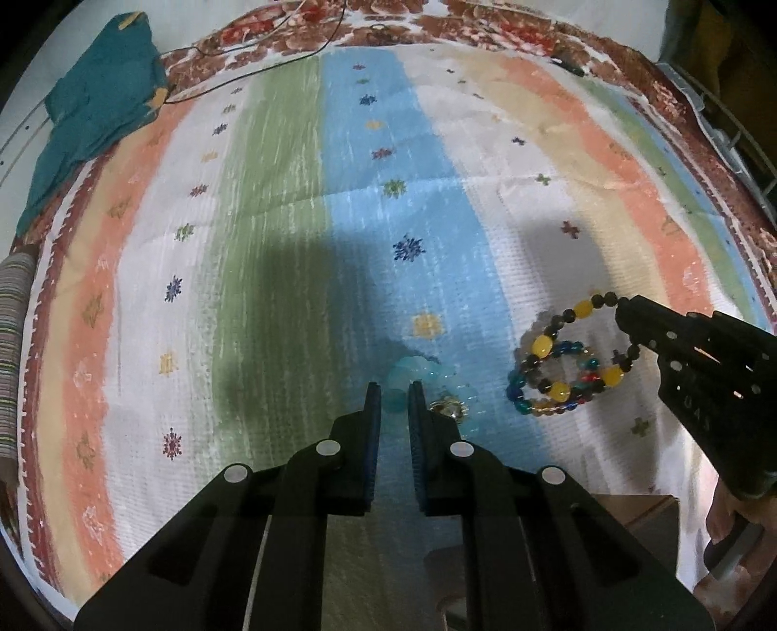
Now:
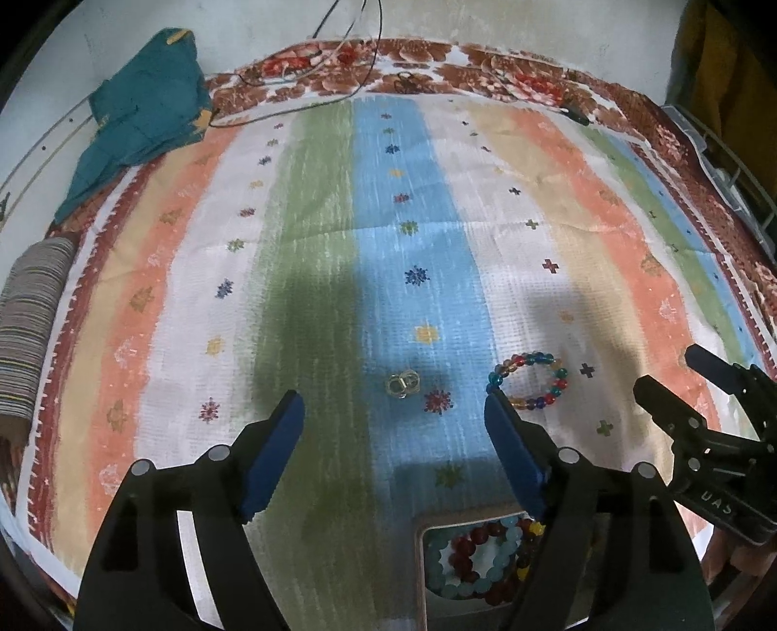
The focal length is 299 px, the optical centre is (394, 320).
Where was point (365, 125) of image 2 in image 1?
[335, 78]
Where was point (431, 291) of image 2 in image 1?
[429, 267]
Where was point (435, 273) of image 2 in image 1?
[432, 243]
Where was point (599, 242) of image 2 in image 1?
[619, 201]
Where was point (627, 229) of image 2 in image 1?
[643, 186]
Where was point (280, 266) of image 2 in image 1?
[236, 251]
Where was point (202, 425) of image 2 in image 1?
[167, 462]
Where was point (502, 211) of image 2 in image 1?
[507, 164]
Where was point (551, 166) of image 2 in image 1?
[553, 115]
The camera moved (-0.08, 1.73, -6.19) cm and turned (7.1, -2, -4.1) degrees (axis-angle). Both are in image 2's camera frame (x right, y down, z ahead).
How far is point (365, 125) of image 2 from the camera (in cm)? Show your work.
In image 1: (335, 78)
Lens distortion: too large to triangulate
Estimated depth: about 42.0 cm
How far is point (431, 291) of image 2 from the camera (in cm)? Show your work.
In image 1: (429, 267)
Lens distortion: small
Without the rotation = (429, 267) rotated by (-7.1, 2, 4.1) degrees = (441, 307)
Disparity in y = 307 - 291 = 16 px
Pixels from centre = 307 - 320 = -13 px
Depth = (focal length * move down - pixels from centre * move ahead) / disparity = (299 * 1.73 - (-13) * (-6.19)) / 16 = (517.27 - 80.47) / 16 = 436.8 / 16 = 27.3 cm
